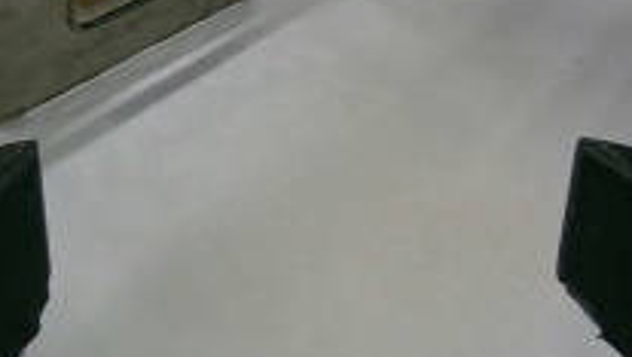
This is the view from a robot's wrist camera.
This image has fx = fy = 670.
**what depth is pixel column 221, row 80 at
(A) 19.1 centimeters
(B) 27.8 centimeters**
B

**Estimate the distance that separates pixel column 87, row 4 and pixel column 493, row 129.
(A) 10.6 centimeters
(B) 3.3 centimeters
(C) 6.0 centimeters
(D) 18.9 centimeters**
D

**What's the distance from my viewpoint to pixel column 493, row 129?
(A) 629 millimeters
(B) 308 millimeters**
B

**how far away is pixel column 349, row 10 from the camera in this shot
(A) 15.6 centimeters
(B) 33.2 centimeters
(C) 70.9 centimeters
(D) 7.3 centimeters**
B

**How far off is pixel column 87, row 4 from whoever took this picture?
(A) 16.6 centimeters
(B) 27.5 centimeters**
B

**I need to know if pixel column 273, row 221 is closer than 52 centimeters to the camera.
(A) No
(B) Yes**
B

